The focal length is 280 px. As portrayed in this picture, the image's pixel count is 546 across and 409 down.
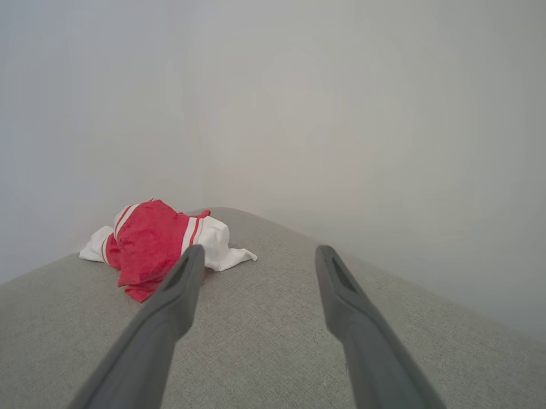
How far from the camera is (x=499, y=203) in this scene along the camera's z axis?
0.362 meters

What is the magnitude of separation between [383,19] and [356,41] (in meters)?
0.044

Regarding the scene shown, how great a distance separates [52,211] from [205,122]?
502 mm

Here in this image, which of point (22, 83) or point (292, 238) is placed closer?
point (292, 238)

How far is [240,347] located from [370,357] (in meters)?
0.228

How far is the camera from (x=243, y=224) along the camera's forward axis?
509mm

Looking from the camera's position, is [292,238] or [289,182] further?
[289,182]

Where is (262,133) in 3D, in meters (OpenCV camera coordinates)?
(-0.024, -0.152, 0.600)

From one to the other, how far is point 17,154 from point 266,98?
25.33 inches

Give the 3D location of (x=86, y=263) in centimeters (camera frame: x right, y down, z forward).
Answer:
(-28.1, 9.0, 40.3)

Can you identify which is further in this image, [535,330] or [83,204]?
[83,204]

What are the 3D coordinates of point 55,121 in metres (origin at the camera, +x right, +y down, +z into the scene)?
(-0.567, -0.216, 0.684)

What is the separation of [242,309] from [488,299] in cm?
34.9

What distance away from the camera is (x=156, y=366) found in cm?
6.5

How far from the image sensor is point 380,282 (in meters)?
0.364

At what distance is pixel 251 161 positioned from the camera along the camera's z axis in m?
0.650

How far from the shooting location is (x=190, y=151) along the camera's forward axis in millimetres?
846

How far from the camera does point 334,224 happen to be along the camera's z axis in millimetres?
548

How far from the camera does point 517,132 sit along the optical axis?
33.0 cm

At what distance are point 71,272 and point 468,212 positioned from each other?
1.835 feet

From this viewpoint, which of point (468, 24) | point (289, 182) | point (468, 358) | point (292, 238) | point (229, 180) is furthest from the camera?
point (229, 180)

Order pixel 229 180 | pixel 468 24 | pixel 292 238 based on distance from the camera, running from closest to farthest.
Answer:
pixel 468 24
pixel 292 238
pixel 229 180

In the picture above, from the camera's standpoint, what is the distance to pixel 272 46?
518 millimetres
